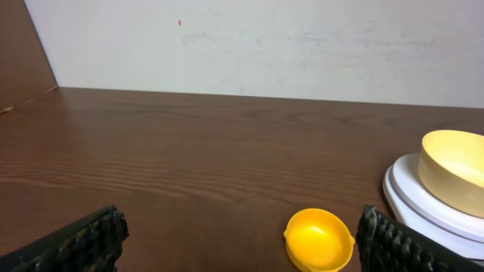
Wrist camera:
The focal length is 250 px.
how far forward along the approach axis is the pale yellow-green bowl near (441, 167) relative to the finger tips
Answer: About 14.5 cm.
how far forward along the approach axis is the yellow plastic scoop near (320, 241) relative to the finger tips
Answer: About 11.5 cm.
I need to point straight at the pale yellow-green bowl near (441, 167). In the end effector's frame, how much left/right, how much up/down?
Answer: 20.8 cm to the right, 7.0 cm down.
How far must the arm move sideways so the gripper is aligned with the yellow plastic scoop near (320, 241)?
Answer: 8.2 cm to the right.
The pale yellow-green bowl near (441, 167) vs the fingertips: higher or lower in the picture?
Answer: Higher.
